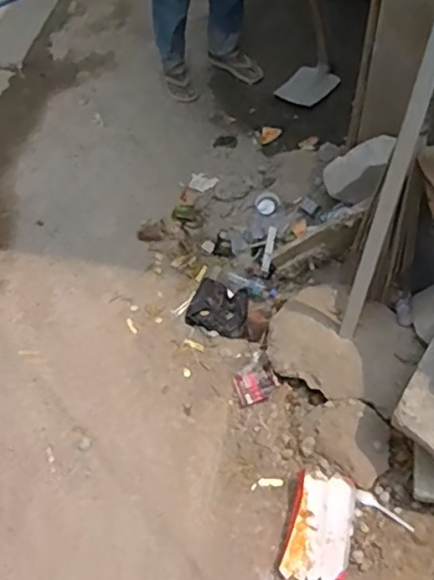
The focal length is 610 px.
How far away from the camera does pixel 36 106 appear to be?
2198 millimetres

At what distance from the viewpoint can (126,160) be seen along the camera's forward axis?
201.6 cm

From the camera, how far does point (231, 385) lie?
1.590m

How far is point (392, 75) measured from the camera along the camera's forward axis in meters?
1.512

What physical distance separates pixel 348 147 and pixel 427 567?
3.675 feet

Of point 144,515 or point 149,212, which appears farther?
point 149,212

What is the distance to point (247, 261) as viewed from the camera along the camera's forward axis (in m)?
1.767

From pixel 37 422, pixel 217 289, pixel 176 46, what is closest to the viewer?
pixel 37 422

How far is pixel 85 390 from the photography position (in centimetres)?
160.3

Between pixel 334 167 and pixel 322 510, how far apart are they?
35.97 inches

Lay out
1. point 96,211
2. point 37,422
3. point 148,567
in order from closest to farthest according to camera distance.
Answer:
point 148,567, point 37,422, point 96,211

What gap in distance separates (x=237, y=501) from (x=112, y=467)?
0.312 meters

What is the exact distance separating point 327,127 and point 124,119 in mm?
695

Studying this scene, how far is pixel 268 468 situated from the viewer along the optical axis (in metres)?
1.488

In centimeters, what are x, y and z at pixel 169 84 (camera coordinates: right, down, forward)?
(-16.4, -71.5, 213.4)

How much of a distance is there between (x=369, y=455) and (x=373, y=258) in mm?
466

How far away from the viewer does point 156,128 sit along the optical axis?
2.084 meters

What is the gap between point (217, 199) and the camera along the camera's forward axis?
1.908m

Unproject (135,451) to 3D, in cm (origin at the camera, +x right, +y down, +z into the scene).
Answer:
(-20.0, 39.5, 150.9)

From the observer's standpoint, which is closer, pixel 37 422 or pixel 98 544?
pixel 98 544

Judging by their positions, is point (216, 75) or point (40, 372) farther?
point (216, 75)

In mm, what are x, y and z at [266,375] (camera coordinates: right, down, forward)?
(128, 221, 1593)

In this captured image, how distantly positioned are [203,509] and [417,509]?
0.496 m
